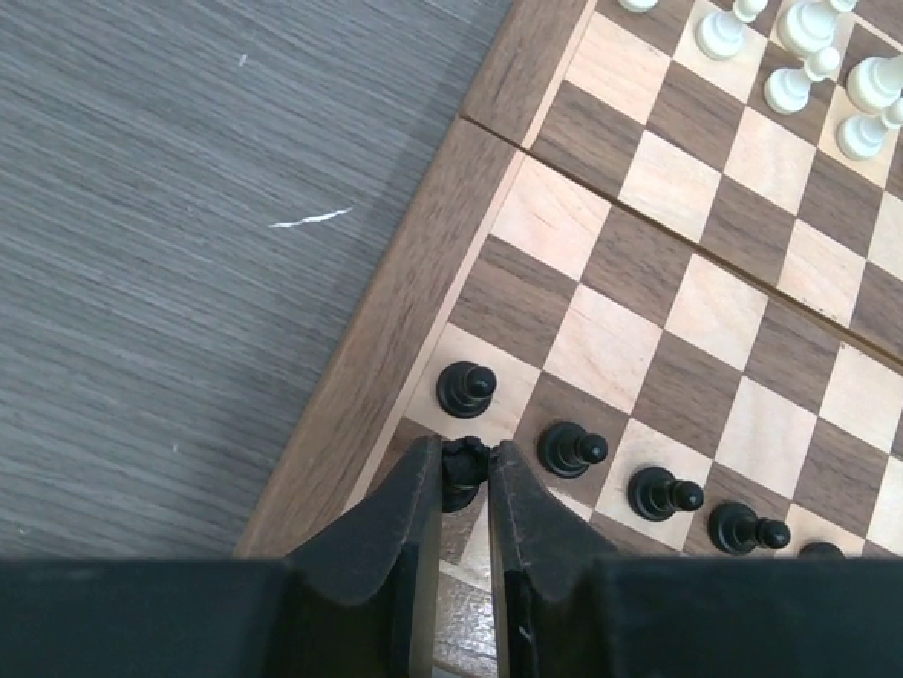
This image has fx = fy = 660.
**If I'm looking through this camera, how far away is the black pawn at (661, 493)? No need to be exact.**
18 centimetres

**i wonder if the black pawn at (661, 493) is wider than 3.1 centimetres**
Nope

